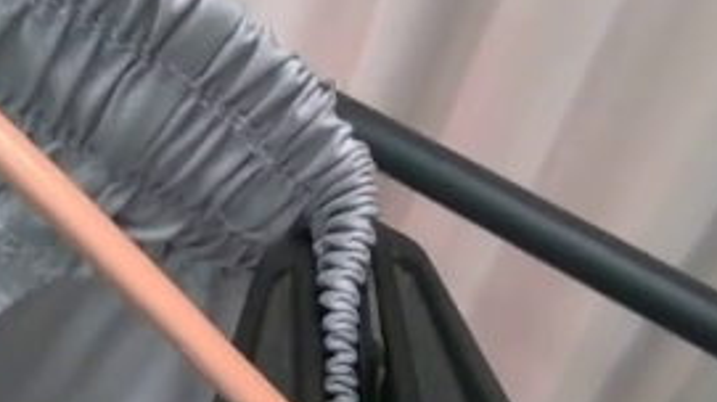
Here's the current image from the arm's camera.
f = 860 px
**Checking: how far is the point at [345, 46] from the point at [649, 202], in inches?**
16.6 in

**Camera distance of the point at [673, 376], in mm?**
1062 mm

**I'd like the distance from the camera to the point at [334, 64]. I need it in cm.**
114.7 cm

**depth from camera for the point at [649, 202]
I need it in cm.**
101.8 cm

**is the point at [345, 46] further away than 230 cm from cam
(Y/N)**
N

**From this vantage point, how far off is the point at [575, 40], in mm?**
1013 mm

